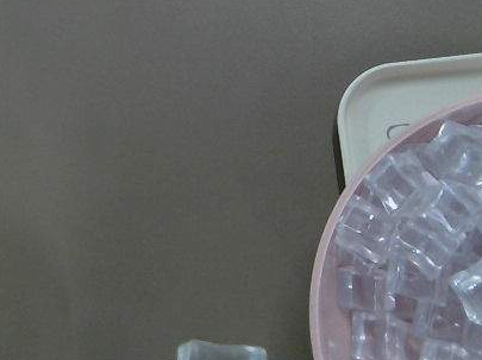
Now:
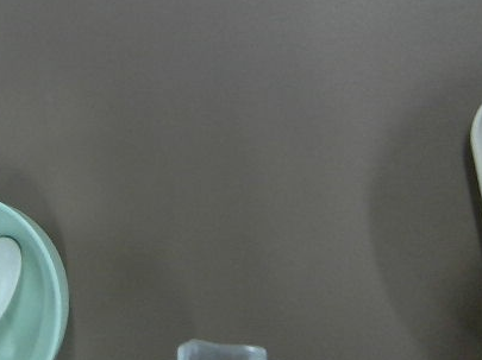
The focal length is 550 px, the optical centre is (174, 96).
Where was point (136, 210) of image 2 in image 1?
[18, 187]
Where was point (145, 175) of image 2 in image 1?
[29, 152]
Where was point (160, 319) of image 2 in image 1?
[37, 294]
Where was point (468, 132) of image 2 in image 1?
[336, 112]
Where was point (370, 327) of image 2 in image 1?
[237, 302]
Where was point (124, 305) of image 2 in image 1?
[3, 281]
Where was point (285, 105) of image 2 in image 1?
[166, 83]
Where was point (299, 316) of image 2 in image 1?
[170, 291]
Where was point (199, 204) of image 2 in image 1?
[79, 182]
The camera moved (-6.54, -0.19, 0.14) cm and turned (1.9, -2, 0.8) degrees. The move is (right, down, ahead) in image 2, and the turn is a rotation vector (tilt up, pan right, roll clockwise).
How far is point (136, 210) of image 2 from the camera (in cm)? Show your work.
Same point in image 1: (18, 187)
Lens distortion: small
With the camera's turn undone = (18, 187) rotated by (-1.9, 2, -0.8) degrees = (39, 207)
Shift in x = 39 − 136 = -97 px
Pixels from centre = 39 − 174 = -135 px
Depth = (focal length × move right − pixels from centre × move ahead) / shift = (550 × (-6.54) − (-135) × 0.14) / (-97) = (-3597 − (-18.9)) / (-97) = -3578.1 / (-97) = 36.9 cm
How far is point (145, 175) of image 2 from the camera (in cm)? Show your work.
Same point in image 1: (29, 152)
Lens distortion: small
With the camera's turn undone = (29, 152) rotated by (-1.9, 2, -0.8) degrees = (50, 172)
Shift in x = 50 − 145 = -95 px
Pixels from centre = 50 − 174 = -124 px
Depth = (focal length × move right − pixels from centre × move ahead) / shift = (550 × (-6.54) − (-124) × 0.14) / (-95) = (-3597 − (-17.36)) / (-95) = -3579.64 / (-95) = 37.7 cm
